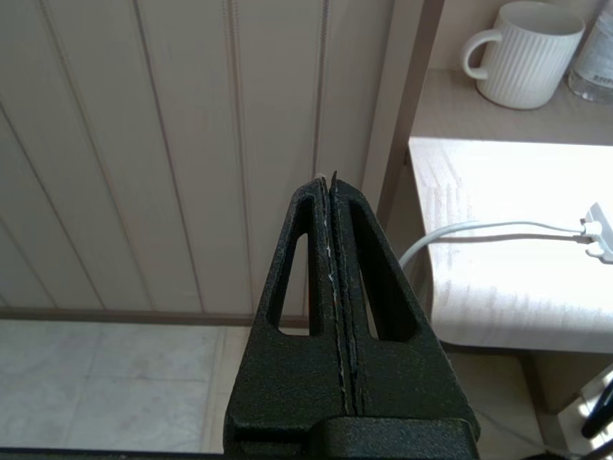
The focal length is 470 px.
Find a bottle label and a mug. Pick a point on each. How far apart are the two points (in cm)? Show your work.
Bottle label: pixel (611, 62), depth ≈ 57.7 cm
Mug: pixel (536, 71), depth ≈ 55.9 cm
Difference in the image plane ≈ 10.2 cm
Depth difference = 57.7 − 55.9 = 1.8 cm
Straight-line distance = √(difference in the image plane² + depth difference²) = √(10.2² + 1.8²) = 10.4 cm
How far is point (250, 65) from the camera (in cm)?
71.5
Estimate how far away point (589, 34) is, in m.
0.602
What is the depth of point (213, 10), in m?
0.654
